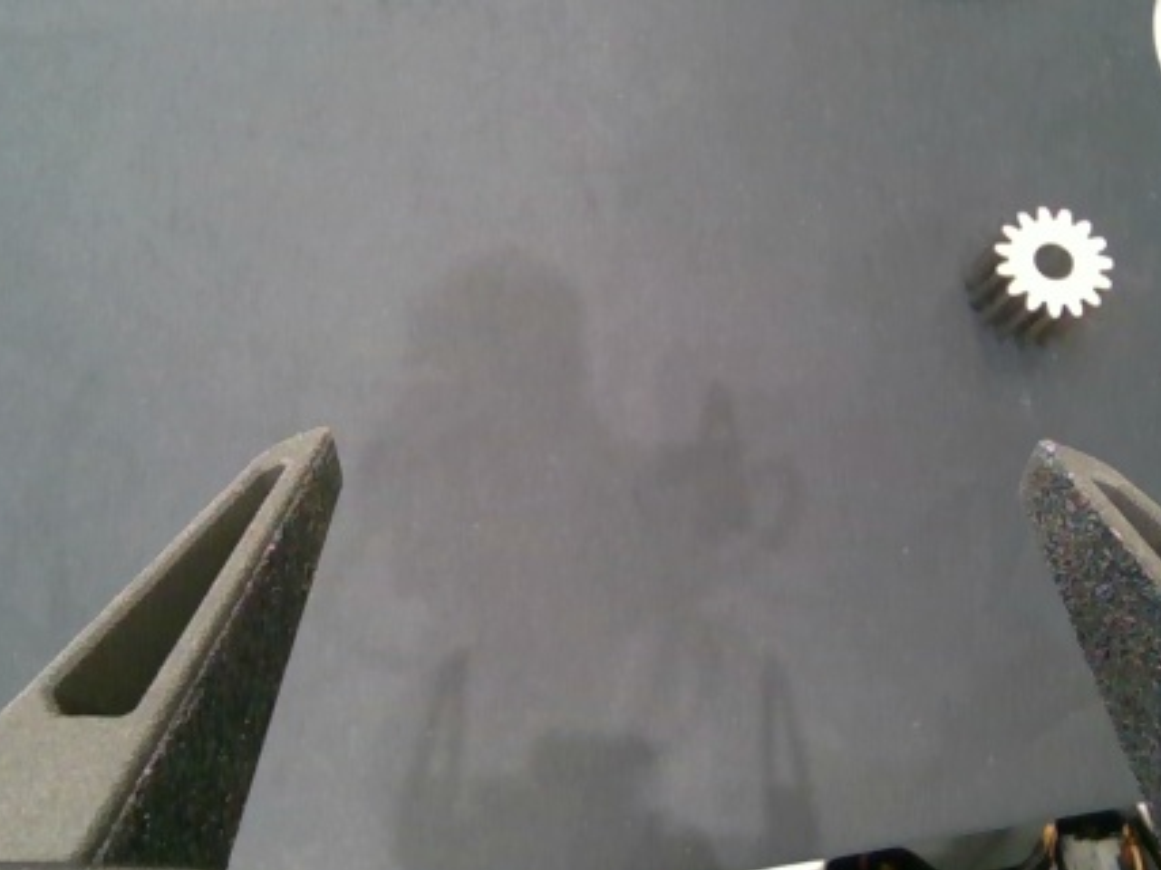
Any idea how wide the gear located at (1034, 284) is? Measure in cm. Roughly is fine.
4 cm.

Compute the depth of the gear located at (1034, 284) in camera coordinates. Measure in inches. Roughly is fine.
12 in.

